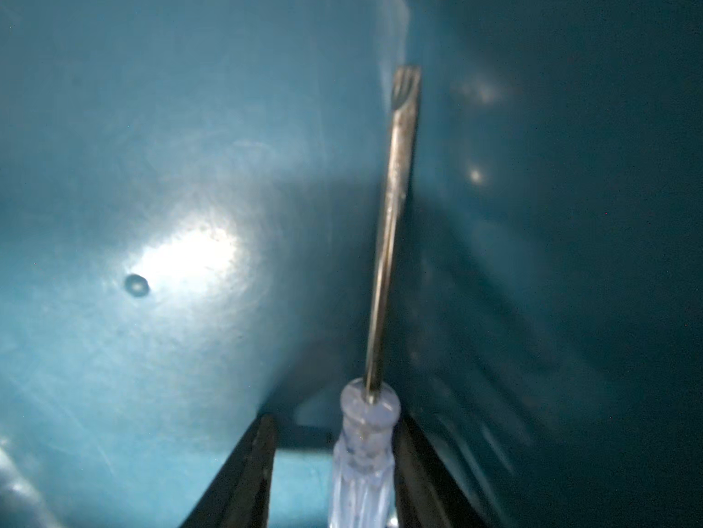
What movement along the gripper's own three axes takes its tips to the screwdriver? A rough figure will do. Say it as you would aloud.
One centimetre right, zero centimetres down and one centimetre back
